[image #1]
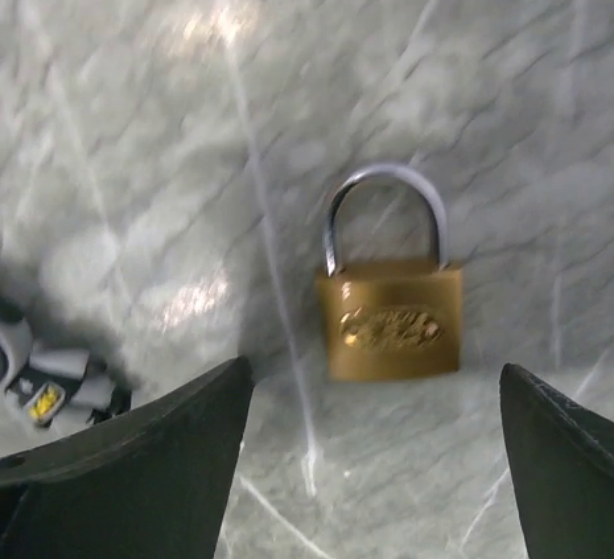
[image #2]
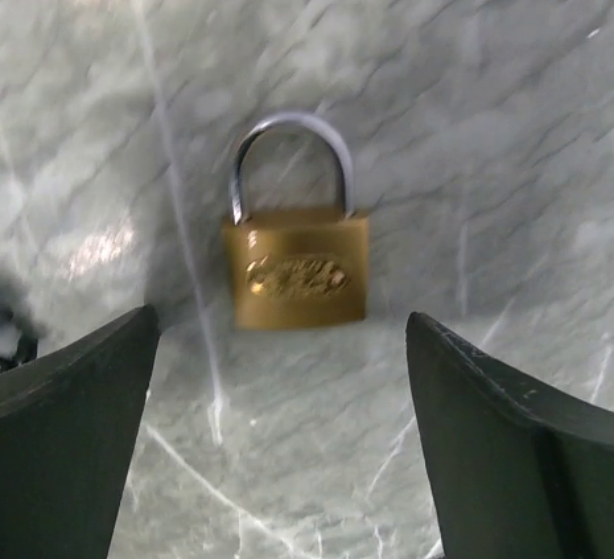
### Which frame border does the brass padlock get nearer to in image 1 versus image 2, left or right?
right

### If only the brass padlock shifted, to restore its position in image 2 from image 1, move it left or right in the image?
left

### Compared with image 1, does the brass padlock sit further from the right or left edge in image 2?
right

